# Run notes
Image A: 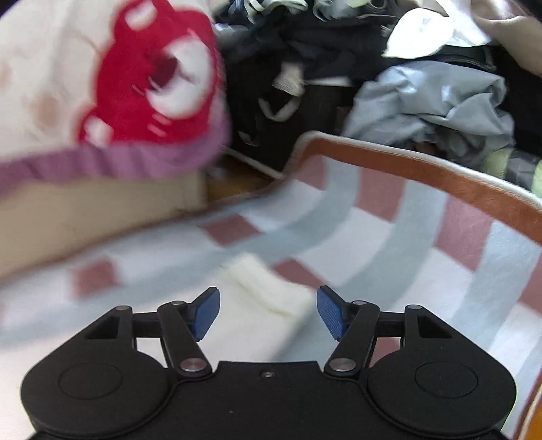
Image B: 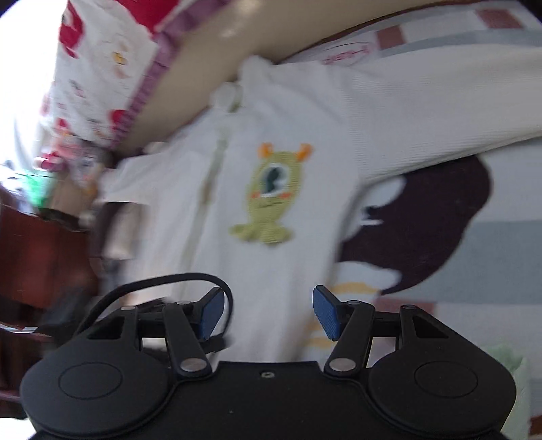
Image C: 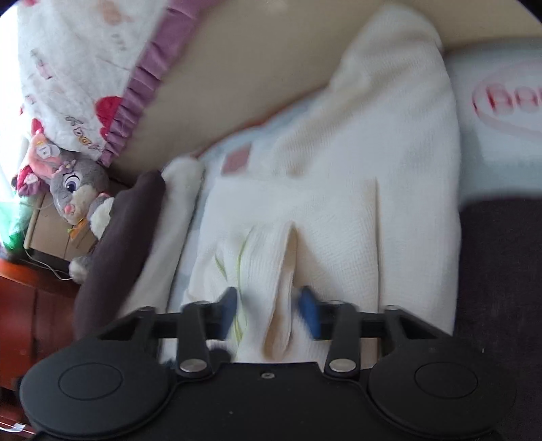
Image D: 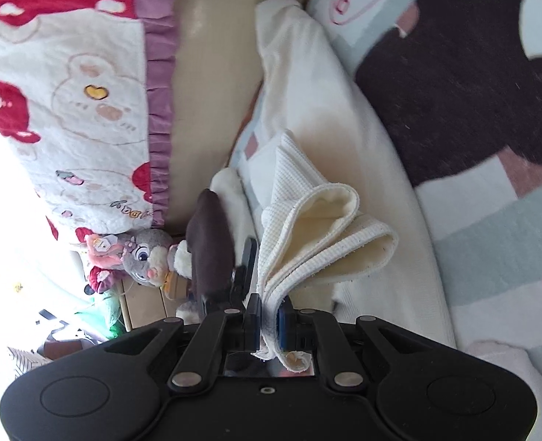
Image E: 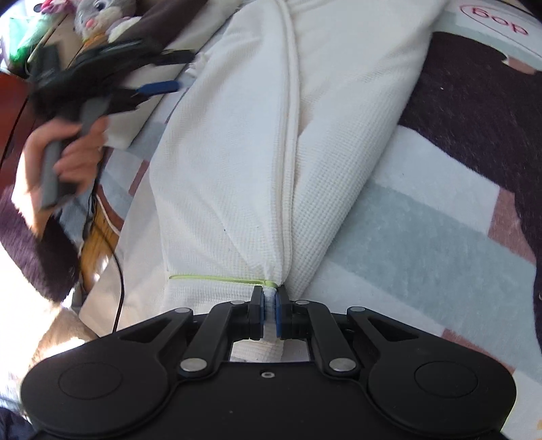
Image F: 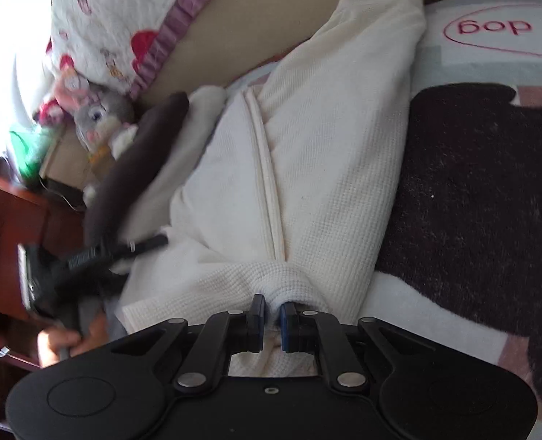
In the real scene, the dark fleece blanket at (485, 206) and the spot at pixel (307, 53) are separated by 27.0cm, point to point.
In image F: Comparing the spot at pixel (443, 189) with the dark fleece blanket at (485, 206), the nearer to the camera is the dark fleece blanket at (485, 206).
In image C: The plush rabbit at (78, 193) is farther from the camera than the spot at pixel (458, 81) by 40.4cm.
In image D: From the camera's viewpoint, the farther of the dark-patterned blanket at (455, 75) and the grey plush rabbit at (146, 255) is the grey plush rabbit.
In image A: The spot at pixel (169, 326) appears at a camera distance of 7.5cm.
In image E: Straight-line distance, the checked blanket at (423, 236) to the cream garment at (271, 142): 12.3cm.
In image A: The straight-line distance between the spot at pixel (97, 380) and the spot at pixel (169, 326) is 3.4cm.
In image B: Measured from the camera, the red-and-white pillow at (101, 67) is 48.3cm away.
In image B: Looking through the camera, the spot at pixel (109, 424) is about 3.2cm away.
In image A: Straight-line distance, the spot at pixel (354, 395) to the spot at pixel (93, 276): 33.2cm.
